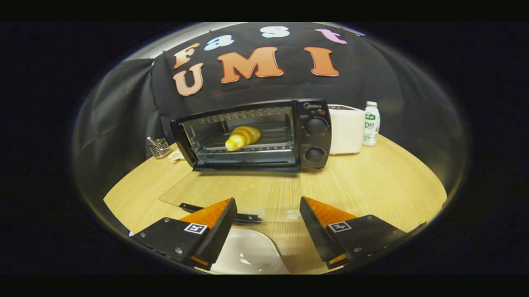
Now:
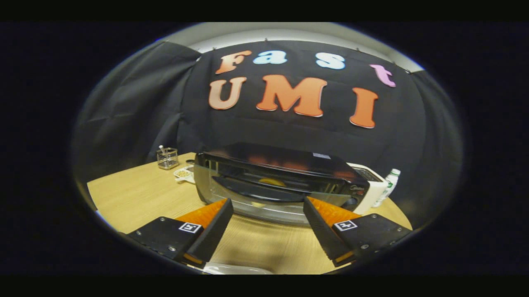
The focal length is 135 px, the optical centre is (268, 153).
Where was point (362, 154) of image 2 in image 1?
[338, 97]
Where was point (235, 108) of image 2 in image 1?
[203, 89]
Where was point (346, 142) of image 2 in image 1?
[315, 90]
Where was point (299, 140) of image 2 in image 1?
[270, 99]
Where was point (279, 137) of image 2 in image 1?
[251, 102]
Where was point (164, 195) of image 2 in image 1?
[163, 178]
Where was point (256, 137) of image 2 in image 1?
[231, 107]
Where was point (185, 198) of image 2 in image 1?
[182, 171]
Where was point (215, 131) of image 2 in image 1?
[194, 115]
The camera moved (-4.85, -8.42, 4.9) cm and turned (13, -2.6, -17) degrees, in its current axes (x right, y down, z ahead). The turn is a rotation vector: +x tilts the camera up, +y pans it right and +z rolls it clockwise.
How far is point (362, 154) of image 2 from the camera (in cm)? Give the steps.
Same point in image 1: (338, 97)
Lens distortion: too large to triangulate
Depth ≈ 65.7 cm
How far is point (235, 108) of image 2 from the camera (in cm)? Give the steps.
Same point in image 1: (203, 89)
Lens distortion: too large to triangulate
Depth ≈ 83.7 cm
